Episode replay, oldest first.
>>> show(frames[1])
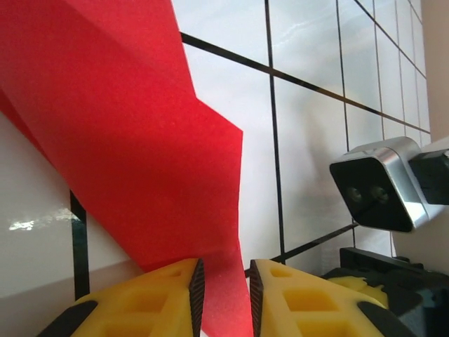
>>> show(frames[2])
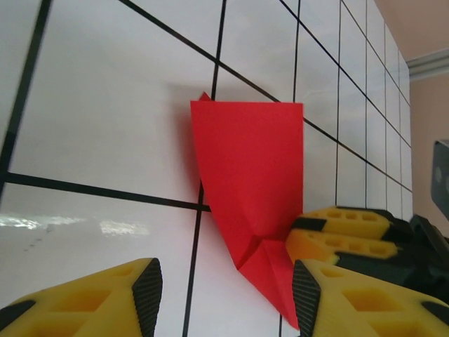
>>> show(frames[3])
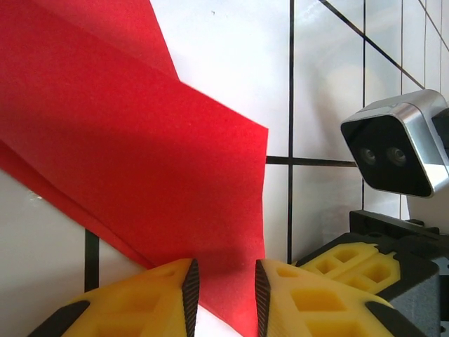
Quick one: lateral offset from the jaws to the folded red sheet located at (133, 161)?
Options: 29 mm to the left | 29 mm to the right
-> 29 mm to the left
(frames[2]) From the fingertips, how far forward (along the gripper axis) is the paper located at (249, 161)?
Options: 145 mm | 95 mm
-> 95 mm
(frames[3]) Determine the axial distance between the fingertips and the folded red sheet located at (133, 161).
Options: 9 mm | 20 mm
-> 9 mm
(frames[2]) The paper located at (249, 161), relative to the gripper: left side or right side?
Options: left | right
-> right
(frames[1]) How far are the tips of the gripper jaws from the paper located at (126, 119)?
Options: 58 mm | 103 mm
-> 58 mm
